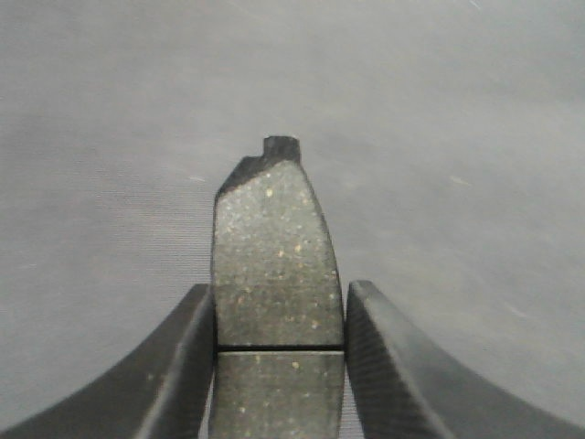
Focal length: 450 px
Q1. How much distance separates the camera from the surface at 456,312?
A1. Estimated at 392 millimetres.

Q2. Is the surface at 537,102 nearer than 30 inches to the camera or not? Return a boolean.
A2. True

